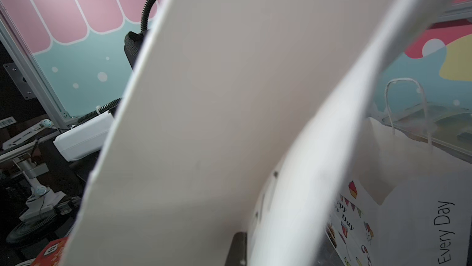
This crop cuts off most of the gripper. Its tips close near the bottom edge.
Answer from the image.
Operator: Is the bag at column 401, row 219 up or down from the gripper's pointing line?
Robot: down
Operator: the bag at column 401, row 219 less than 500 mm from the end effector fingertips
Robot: yes
